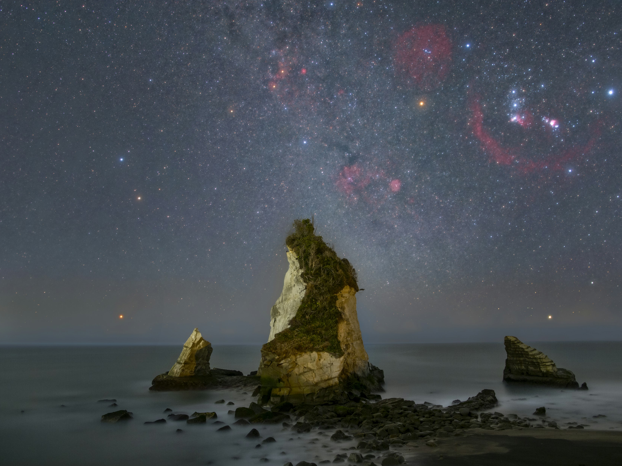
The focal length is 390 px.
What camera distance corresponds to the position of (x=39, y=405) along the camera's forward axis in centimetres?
2691

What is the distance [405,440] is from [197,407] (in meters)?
13.8

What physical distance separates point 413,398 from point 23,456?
69.8 feet

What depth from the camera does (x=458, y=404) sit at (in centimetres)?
2117

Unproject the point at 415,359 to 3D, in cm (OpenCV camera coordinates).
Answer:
(2097, 2556, 7643)

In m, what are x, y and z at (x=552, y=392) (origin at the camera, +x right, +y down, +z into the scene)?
(17.80, 11.84, 27.85)

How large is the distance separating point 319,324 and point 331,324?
2.55ft

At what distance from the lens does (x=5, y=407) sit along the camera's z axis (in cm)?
2647

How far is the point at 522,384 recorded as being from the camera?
31.6 m

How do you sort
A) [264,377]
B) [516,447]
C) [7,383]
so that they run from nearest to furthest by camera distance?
[516,447]
[264,377]
[7,383]

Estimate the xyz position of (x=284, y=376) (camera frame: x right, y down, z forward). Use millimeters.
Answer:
(-1401, 7808, 20695)

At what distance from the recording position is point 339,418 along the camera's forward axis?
17.0m

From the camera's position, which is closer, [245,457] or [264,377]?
[245,457]

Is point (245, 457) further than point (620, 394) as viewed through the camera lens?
No

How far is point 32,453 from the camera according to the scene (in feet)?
51.6

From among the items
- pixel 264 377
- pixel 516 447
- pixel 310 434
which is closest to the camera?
pixel 516 447

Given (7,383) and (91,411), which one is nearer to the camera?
(91,411)

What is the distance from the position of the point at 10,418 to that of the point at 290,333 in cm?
1716

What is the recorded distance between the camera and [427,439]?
13531mm

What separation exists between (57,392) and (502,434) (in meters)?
34.4

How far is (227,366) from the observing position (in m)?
56.3

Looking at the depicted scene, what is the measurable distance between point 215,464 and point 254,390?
13.7 metres

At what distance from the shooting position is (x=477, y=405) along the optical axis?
21.0 metres
